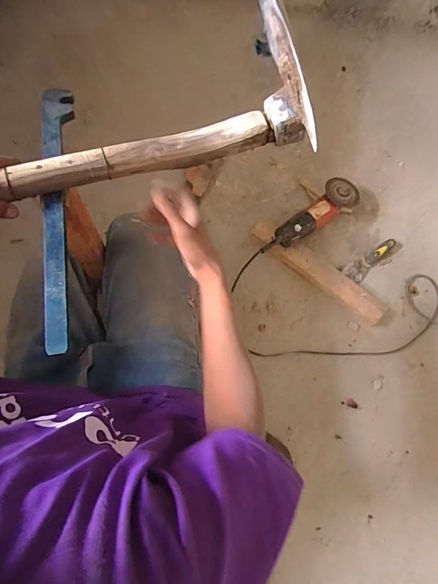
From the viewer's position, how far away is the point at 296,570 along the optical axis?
2.445 ft

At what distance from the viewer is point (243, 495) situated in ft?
0.831

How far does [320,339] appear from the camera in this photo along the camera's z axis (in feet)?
2.914

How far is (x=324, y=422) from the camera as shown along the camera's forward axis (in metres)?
0.832

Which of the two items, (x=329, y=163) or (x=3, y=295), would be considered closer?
(x=3, y=295)

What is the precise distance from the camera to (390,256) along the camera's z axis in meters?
0.948

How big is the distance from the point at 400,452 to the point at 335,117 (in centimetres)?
98.6

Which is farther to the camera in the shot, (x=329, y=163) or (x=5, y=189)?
(x=329, y=163)

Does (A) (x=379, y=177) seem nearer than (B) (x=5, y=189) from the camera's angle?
No

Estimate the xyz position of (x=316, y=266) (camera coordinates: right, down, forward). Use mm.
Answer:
(265, -68, 920)

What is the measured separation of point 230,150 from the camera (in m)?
0.470

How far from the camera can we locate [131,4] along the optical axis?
4.002 feet

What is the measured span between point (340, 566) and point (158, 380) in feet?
2.137

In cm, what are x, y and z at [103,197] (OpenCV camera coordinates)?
(-35.4, -29.0, 107.8)

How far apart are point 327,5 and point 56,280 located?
1329mm

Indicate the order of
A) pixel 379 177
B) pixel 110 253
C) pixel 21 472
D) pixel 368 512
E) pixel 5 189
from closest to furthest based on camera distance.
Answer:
1. pixel 21 472
2. pixel 5 189
3. pixel 110 253
4. pixel 368 512
5. pixel 379 177

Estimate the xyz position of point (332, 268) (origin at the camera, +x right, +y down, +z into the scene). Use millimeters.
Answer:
(312, -63, 927)

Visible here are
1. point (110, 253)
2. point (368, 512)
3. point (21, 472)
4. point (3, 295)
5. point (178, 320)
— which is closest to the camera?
point (21, 472)

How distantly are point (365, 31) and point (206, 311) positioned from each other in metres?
1.183

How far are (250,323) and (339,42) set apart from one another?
3.175ft

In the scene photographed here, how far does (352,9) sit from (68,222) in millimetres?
1254

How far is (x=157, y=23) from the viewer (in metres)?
1.243

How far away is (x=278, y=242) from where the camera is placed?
86.9cm
